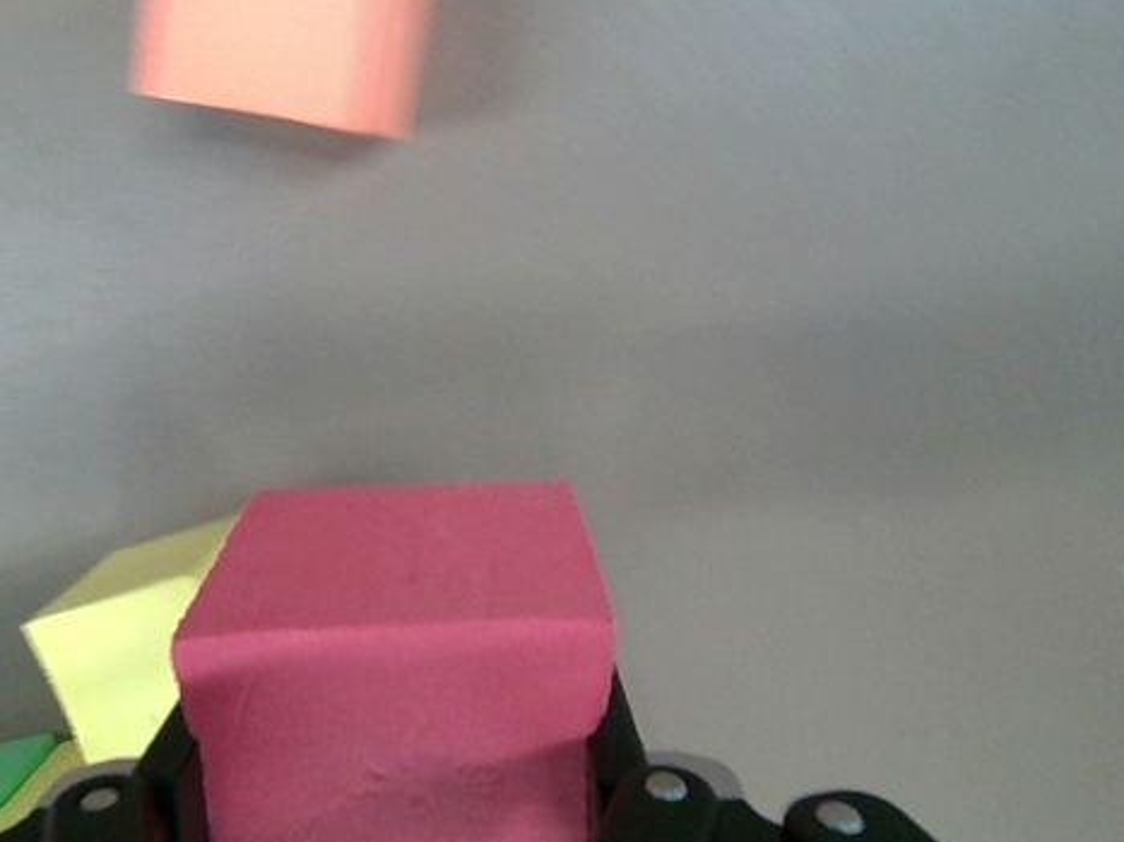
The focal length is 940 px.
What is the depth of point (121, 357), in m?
0.332
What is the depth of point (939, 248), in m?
0.289
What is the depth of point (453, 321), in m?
0.314
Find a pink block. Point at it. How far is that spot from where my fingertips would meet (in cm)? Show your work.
Where the fingertips would meet: at (406, 701), depth ≈ 16.4 cm
Pink block: at (395, 648), depth ≈ 12.2 cm
Forward = object depth − fingertip depth = 12.2 − 16.4 = -4.2 cm
Right of the fingertips ≈ 0.1 cm
Down from the fingertips ≈ -2.2 cm
Total distance = √(forward² + right² + down²) = √((-4.2)² + 0.1² + (-2.2)²) = 4.7 cm
